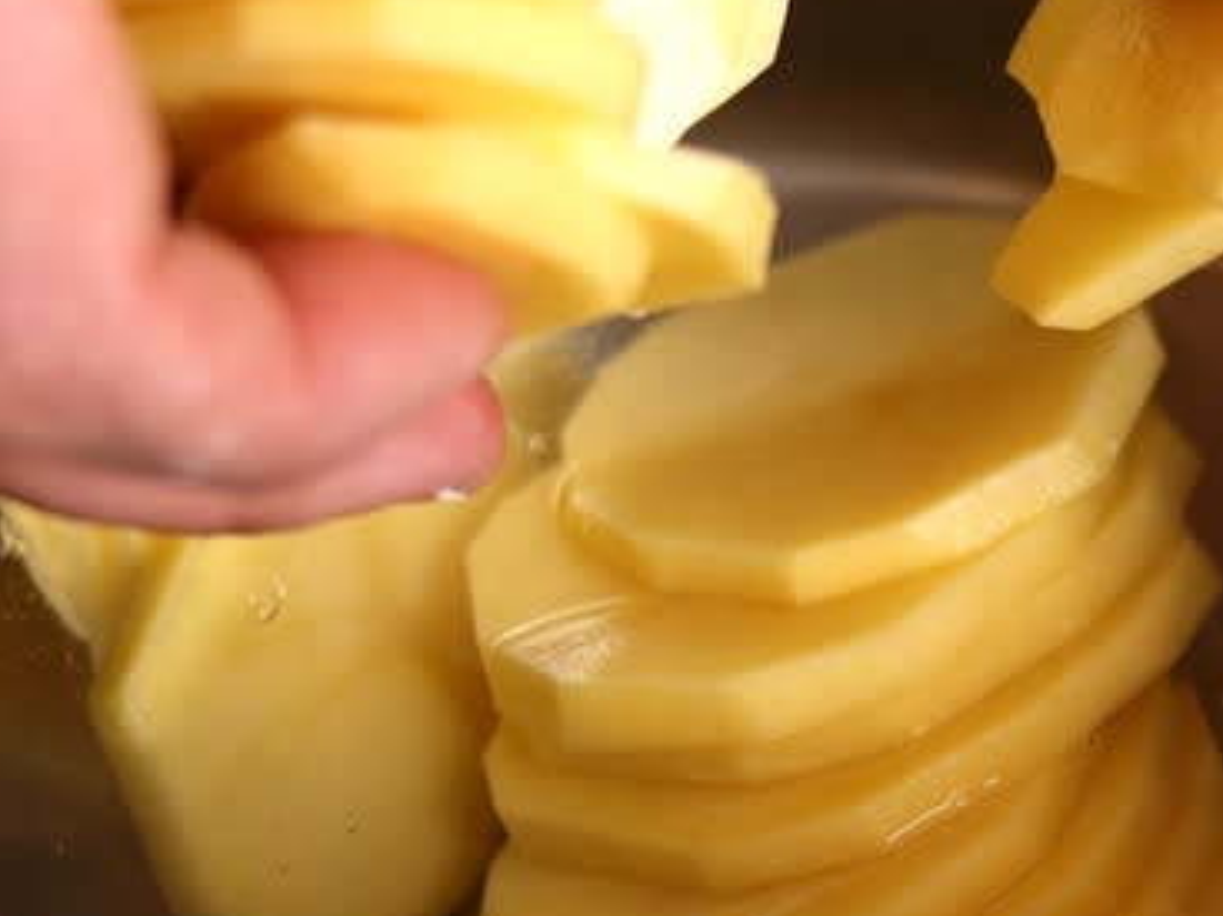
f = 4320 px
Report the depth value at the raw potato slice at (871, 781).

approx. 37.5 cm

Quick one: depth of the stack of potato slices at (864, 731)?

approx. 37.5 cm

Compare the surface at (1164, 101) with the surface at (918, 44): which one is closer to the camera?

the surface at (1164, 101)

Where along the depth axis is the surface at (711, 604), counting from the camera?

approx. 38.4 cm

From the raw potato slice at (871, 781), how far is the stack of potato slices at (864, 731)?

approx. 0.4 cm

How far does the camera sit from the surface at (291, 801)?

approx. 39.3 cm

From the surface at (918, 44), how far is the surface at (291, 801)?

approx. 12.4 cm

